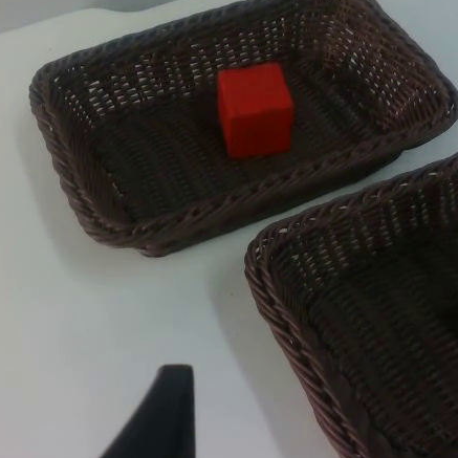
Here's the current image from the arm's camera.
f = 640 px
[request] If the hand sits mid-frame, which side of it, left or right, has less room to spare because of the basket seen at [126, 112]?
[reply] Left
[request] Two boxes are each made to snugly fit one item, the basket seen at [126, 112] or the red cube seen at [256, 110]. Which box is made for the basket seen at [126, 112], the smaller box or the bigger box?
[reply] The bigger box
